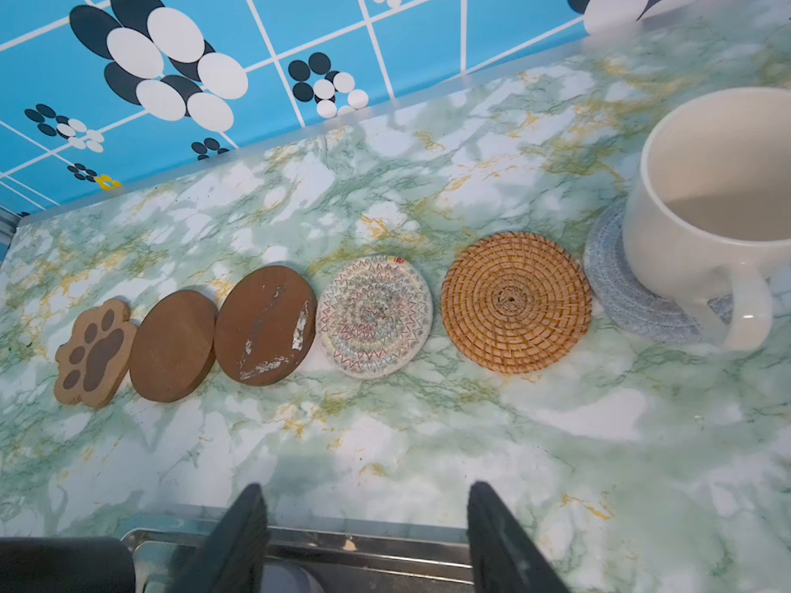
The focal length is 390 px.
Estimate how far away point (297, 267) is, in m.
0.39
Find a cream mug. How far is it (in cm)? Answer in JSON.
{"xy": [743, 181], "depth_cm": 22.6}
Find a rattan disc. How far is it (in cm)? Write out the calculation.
Location: (515, 302)
Edge pixels: (468, 357), (562, 247)
Apparent span = √((562 − 468)² + (357 − 247)²) = 145 px
Real span ≈ 10.6 cm
Distance from the camera = focal length × real span ÷ apparent span = 390 × 10.6 ÷ 145 = 28.5 cm
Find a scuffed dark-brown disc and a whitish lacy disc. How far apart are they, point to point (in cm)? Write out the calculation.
Scuffed dark-brown disc: pixel (265, 323), depth ≈ 36.6 cm
Whitish lacy disc: pixel (373, 314), depth ≈ 33.4 cm
Difference across the image ≈ 10.1 cm
Depth difference = 36.6 − 33.4 = 3.2 cm
Straight-line distance = √(difference across the image² + depth difference²) = √(10.1² + 3.2²) = 10.6 cm
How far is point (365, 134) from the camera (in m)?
0.43
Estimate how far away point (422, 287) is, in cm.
32.5
